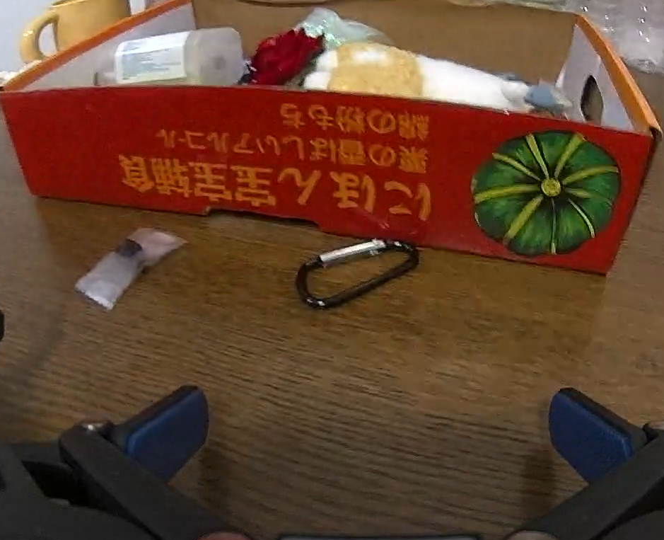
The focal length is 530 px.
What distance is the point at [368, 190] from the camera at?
8.6 inches
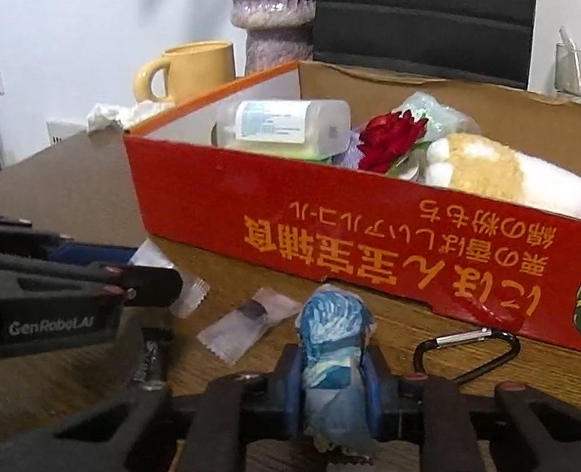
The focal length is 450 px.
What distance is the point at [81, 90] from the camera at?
40.6 inches
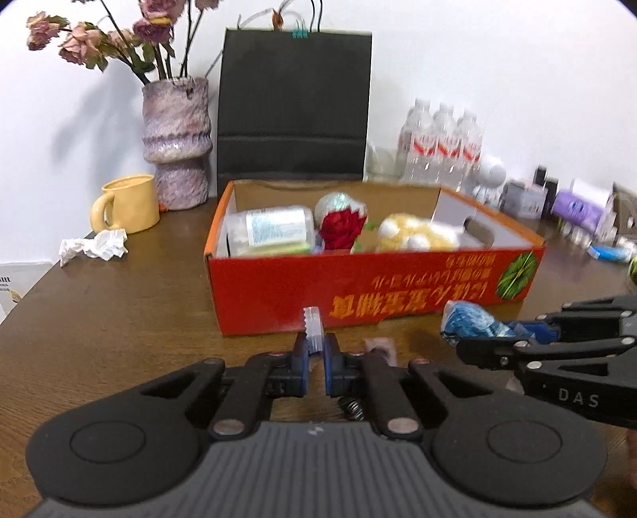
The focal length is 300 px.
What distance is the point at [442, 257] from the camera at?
8.8 inches
